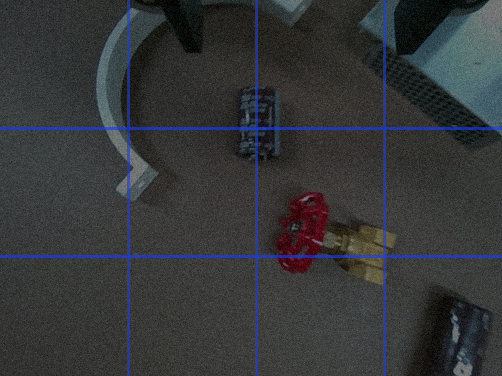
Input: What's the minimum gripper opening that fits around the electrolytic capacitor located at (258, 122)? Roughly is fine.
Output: 3 cm
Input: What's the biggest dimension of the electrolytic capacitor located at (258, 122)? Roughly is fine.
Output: 5 cm
